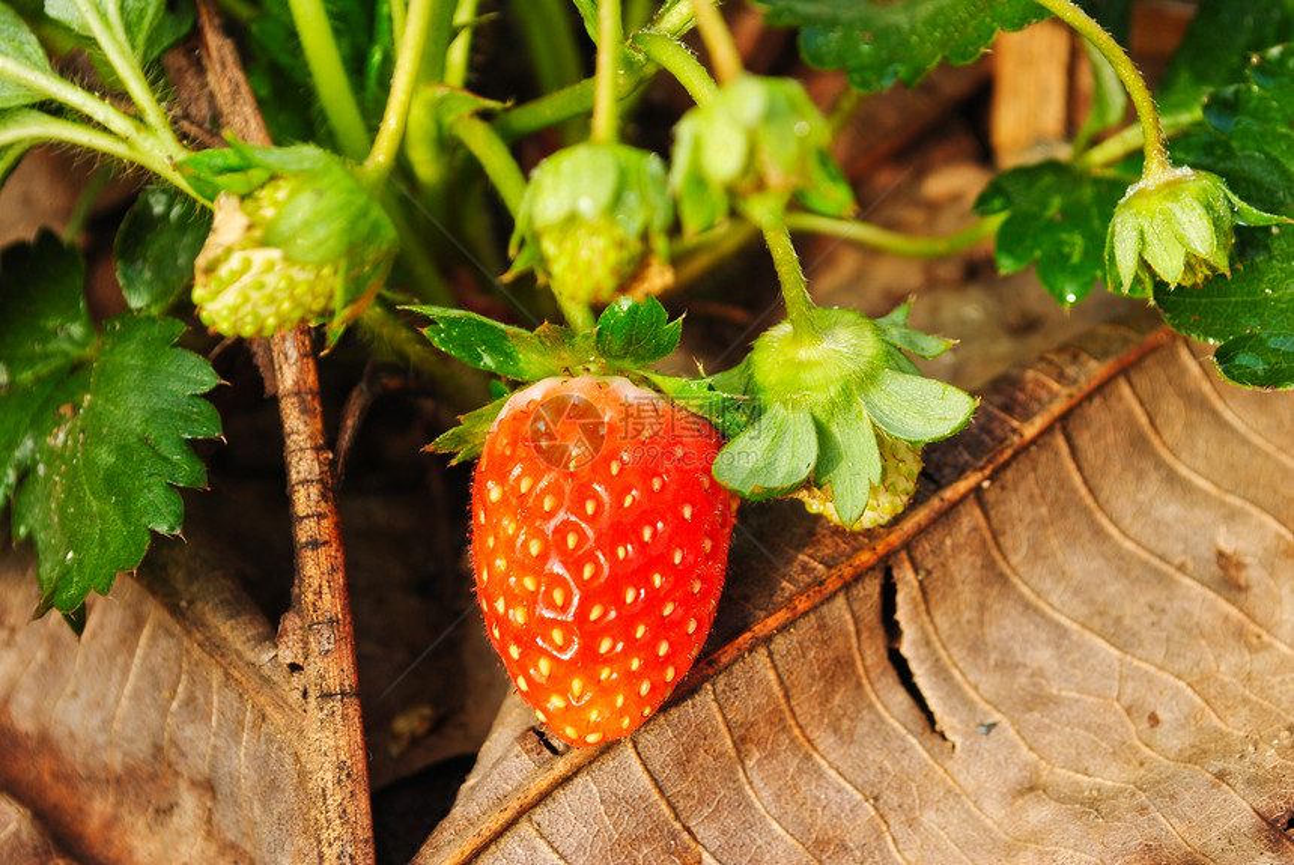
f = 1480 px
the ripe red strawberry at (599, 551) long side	3.4 cm
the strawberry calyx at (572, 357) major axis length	3.1 cm
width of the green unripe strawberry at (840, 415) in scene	2.5 cm
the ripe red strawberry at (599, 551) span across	2.4 cm
